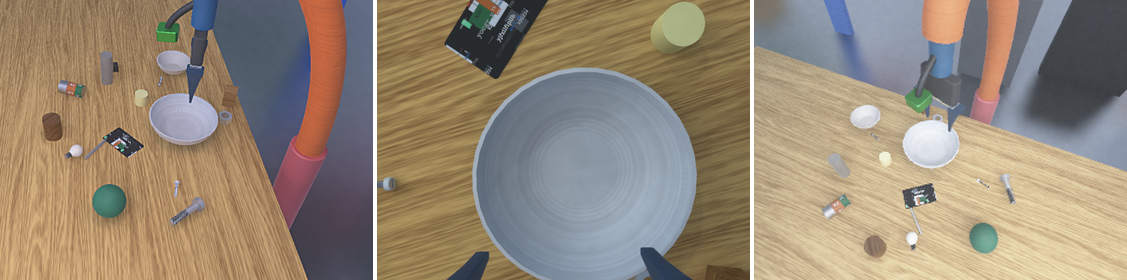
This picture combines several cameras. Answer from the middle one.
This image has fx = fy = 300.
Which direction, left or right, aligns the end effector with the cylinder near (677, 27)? right
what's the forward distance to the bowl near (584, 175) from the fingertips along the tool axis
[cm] 13.2 centimetres
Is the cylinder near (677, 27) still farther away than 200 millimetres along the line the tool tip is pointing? no
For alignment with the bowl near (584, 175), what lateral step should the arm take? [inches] right by 0.7 inches
